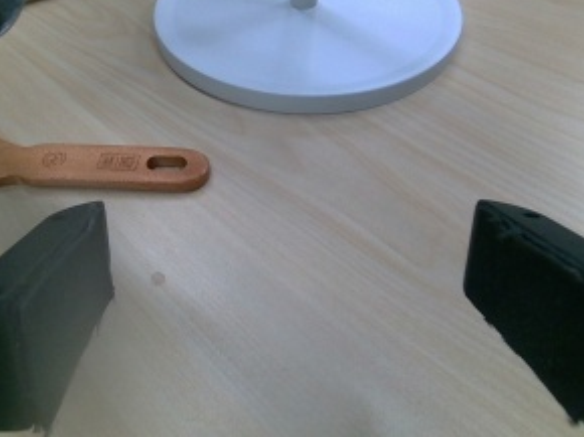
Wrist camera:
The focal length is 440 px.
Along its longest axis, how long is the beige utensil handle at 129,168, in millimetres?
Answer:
97 millimetres end to end.
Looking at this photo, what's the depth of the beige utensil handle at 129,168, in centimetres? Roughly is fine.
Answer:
It's 21 centimetres away.
